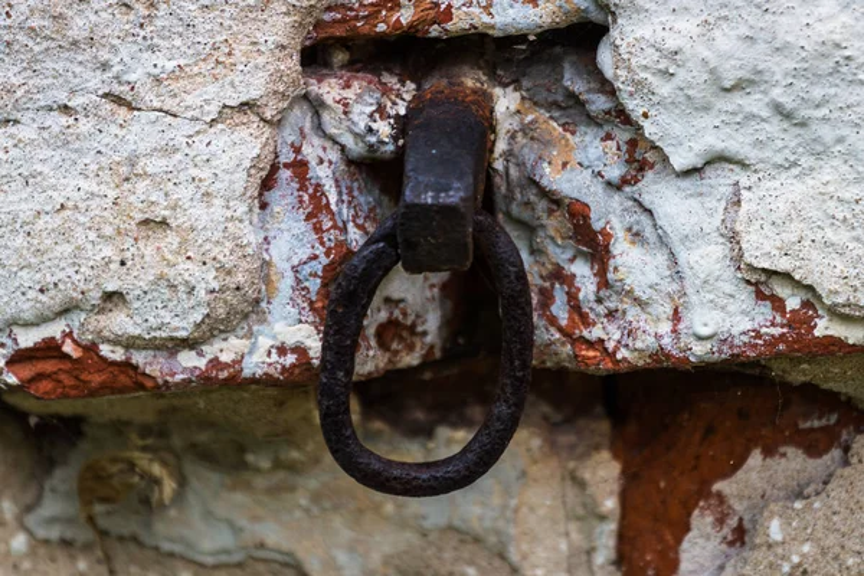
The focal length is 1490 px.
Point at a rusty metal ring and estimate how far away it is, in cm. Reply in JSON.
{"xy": [344, 347], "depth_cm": 32.4}
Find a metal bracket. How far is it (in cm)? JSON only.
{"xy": [444, 176], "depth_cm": 31.7}
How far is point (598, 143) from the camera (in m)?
0.349
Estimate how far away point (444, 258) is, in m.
0.316
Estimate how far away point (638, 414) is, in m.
0.387
